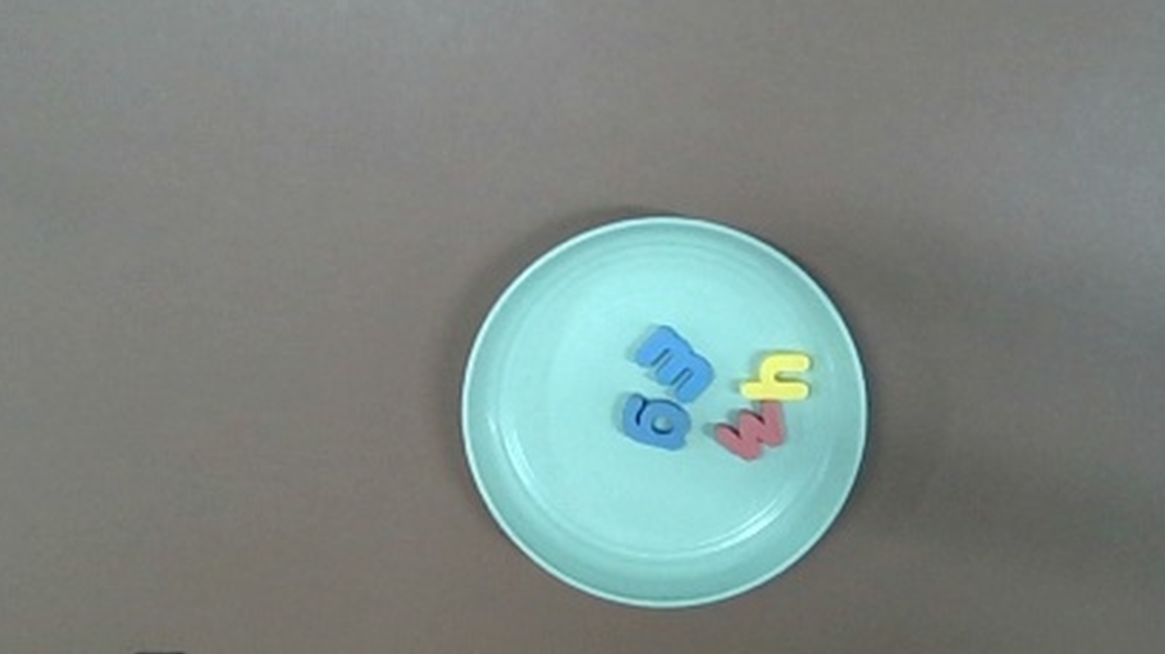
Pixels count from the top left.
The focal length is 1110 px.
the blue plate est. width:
19.8 centimetres
